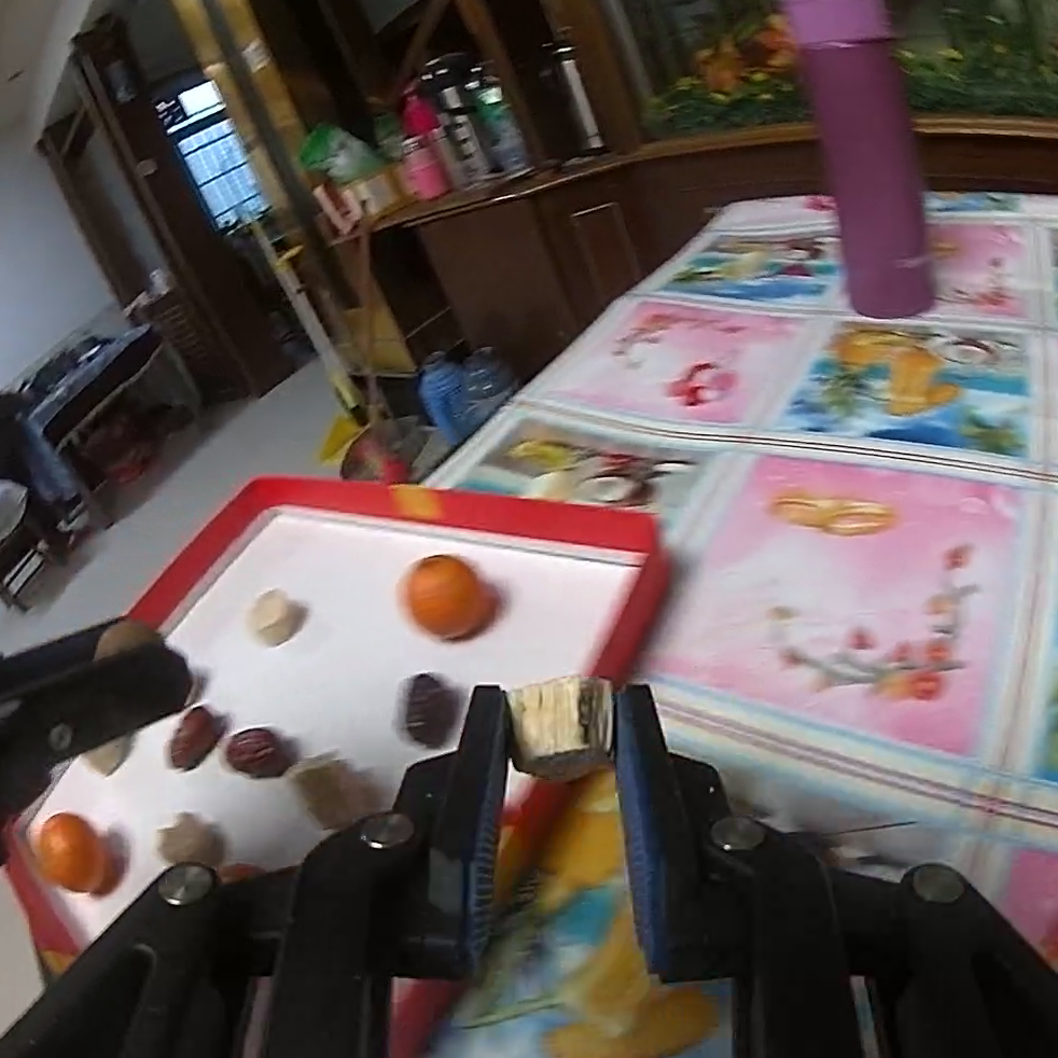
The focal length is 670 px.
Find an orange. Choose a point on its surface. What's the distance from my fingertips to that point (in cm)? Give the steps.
Where the fingertips would meet: at (560, 725), depth ≈ 12.9 cm
Orange: at (446, 597), depth ≈ 24.6 cm
Forward = object depth − fingertip depth = 24.6 − 12.9 = 11.7 cm
Right of the fingertips ≈ -4.2 cm
Down from the fingertips ≈ -1.6 cm
Distance = √(forward² + right² + down²) = √(11.7² + (-4.2)² + (-1.6)²) = 12.5 cm
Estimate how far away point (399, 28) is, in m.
1.65
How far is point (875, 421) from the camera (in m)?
0.29
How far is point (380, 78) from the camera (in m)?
1.72
